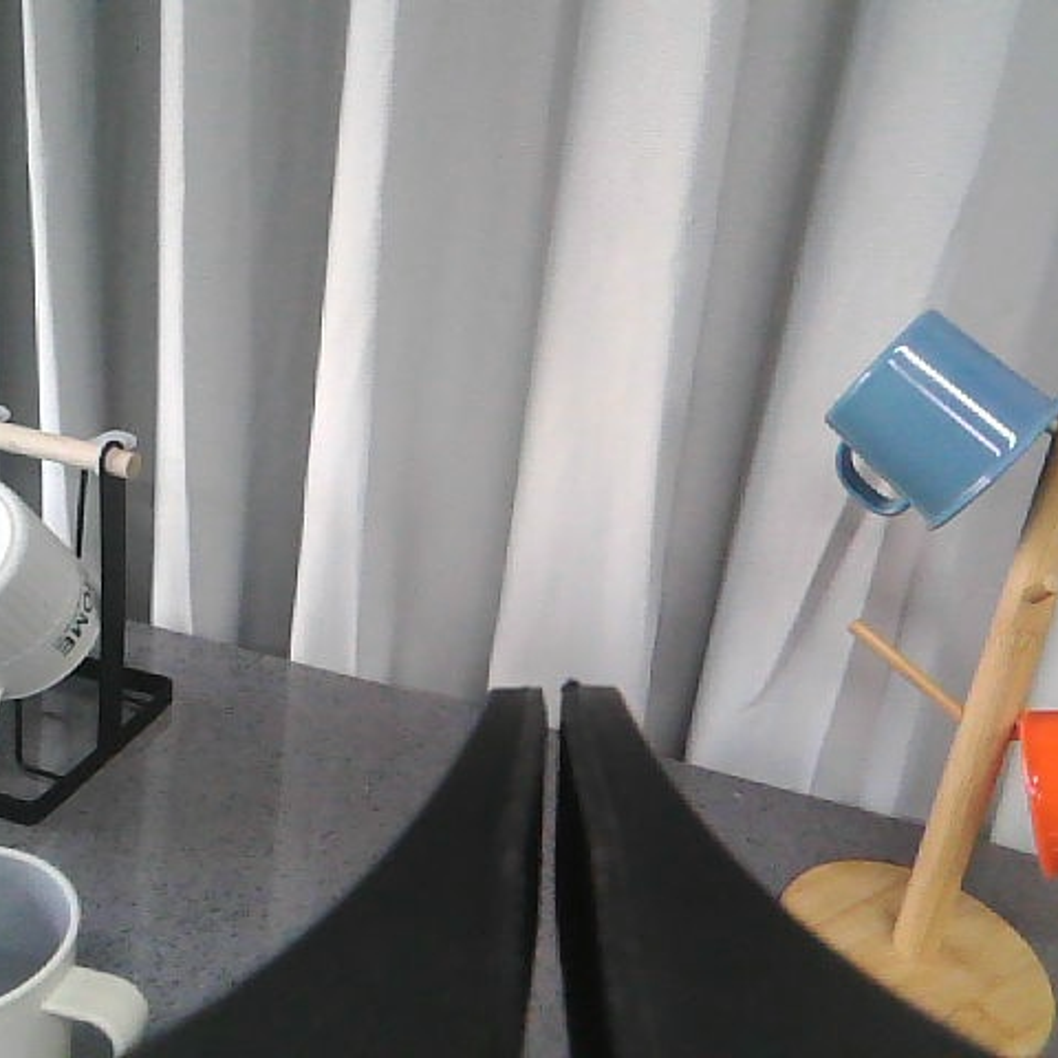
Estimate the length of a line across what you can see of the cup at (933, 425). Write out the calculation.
Actual span ≈ 6.6 cm
Edges: (872, 364), (990, 482)
Span in the image = √((990 - 872)² + (482 - 364)²) = 167 px
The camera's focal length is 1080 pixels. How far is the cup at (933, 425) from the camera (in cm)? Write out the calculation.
Distance = focal length · actual span / span in the image = 1080 · 6.6 / 167 = 42.7 cm
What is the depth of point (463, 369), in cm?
65.8
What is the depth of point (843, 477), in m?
0.510
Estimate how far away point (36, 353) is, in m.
0.724
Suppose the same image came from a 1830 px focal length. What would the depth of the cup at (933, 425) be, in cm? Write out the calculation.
Distance = focal length · actual span / span in the image = 1830 · 6.6 / 167 = 72.3 cm
